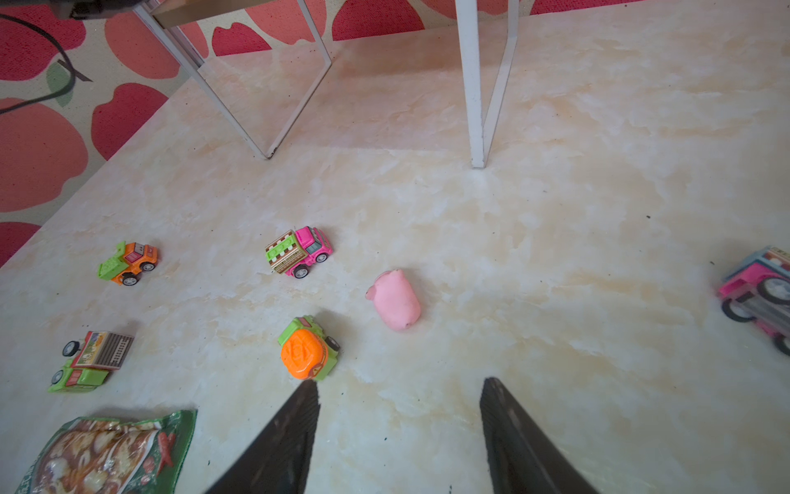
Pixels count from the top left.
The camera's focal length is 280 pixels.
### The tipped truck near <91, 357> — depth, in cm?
Around 25.2 cm.

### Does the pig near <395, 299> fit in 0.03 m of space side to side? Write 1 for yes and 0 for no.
0

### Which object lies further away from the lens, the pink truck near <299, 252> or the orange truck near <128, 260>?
The orange truck is further.

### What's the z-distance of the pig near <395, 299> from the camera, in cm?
I'd say 19.8 cm.

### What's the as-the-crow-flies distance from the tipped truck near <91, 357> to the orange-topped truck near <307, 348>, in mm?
Roughly 230 mm.

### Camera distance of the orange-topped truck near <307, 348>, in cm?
Its depth is about 18.7 cm.

